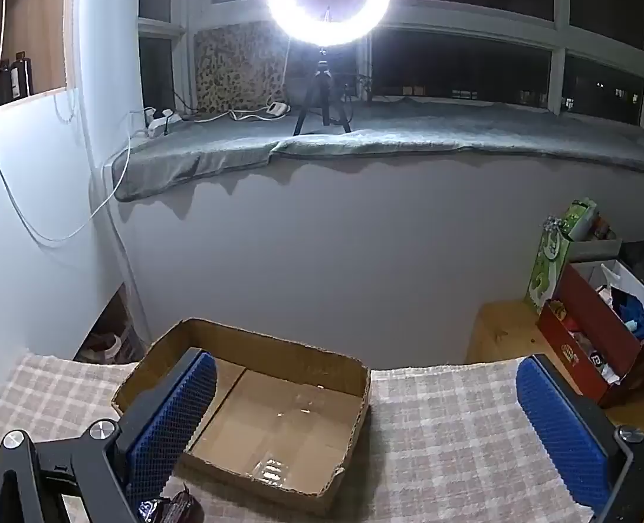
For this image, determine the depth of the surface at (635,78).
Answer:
It's about 117.1 cm away.
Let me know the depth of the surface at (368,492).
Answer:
That's 30.8 cm.
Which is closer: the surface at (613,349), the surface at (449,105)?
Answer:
The surface at (613,349) is the nearer one.
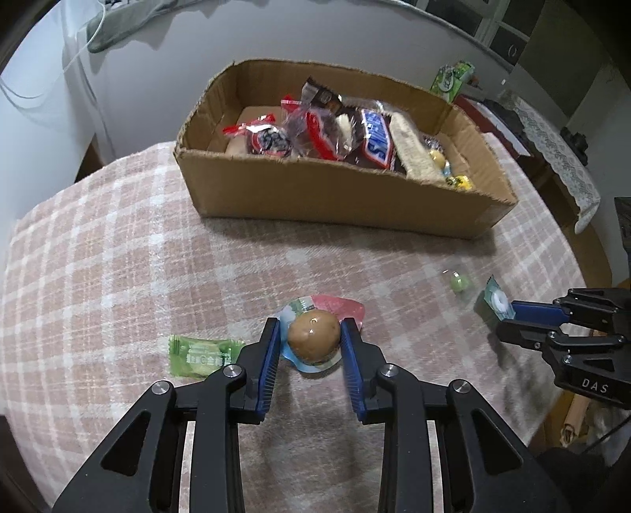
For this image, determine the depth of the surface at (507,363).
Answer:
It's about 14.5 cm away.
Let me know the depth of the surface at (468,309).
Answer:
That's 16.5 cm.
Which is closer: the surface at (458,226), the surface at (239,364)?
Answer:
The surface at (239,364) is the nearer one.
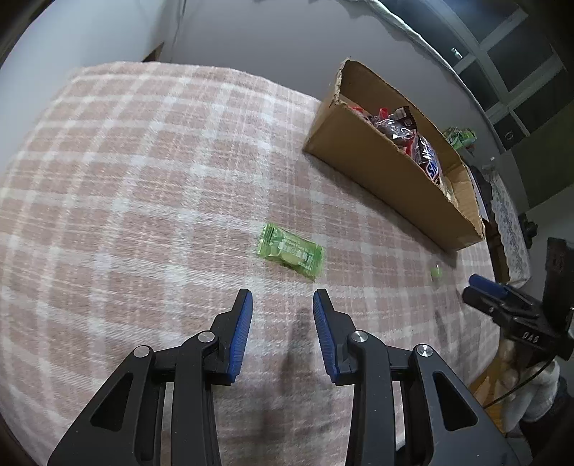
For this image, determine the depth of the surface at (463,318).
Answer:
It's about 22.4 cm away.
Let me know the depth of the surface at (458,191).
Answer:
That's 26.8 cm.
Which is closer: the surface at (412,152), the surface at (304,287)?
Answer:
The surface at (304,287) is the nearer one.
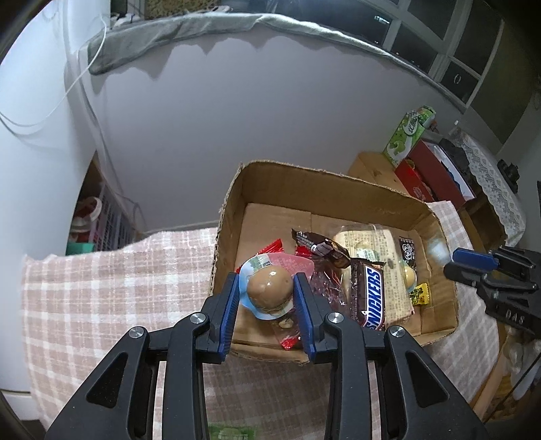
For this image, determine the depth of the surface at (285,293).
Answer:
It's about 11.2 cm away.
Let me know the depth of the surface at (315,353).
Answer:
That's 6.4 cm.
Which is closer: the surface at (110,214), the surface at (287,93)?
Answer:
The surface at (287,93) is the nearer one.
